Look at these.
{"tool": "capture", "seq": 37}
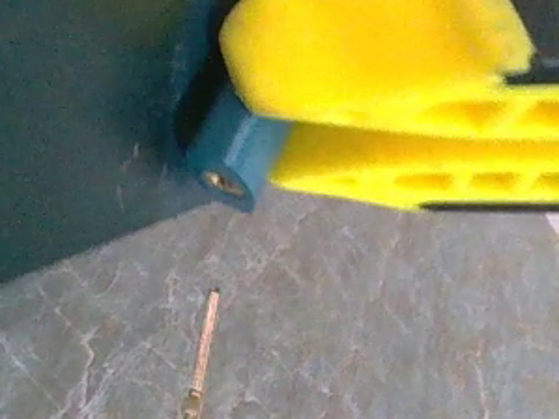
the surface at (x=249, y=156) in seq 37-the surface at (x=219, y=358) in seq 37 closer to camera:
The surface at (x=249, y=156) in seq 37.
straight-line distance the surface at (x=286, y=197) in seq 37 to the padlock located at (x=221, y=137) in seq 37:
9 inches.
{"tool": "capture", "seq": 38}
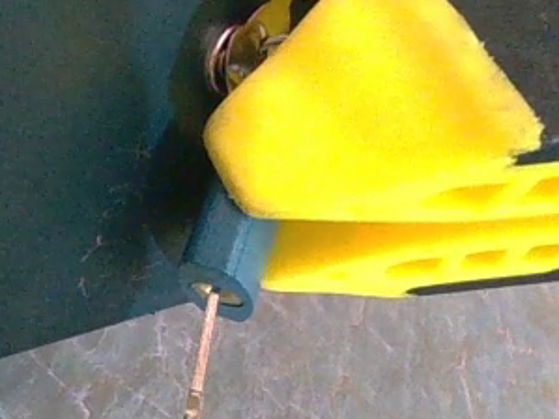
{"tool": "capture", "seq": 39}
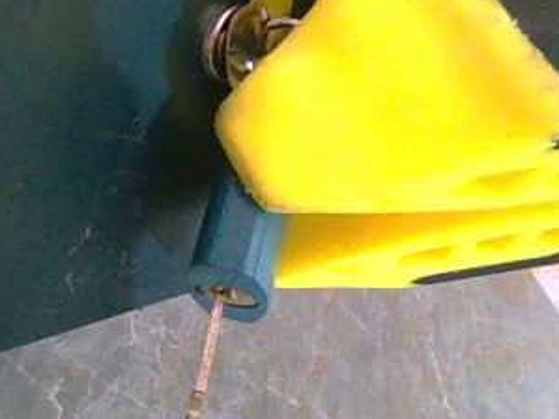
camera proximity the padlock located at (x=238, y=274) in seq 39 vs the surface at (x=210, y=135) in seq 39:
The padlock located at (x=238, y=274) in seq 39.
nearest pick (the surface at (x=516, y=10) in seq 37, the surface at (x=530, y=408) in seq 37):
The surface at (x=516, y=10) in seq 37.
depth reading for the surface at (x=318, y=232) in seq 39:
4 inches.
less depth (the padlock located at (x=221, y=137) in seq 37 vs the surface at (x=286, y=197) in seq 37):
The padlock located at (x=221, y=137) in seq 37.
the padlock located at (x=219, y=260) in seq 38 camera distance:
4 inches.
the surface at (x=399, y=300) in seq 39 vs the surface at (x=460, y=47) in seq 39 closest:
The surface at (x=460, y=47) in seq 39.
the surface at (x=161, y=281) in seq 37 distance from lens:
10 inches.
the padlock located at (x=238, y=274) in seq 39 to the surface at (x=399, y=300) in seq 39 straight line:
14 inches.
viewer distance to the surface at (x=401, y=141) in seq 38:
4 inches.
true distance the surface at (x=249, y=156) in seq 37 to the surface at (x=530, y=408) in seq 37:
16 inches.
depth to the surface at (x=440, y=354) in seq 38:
17 inches.
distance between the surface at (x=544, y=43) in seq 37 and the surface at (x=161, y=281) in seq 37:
7 inches.
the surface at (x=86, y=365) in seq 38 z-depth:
9 inches.
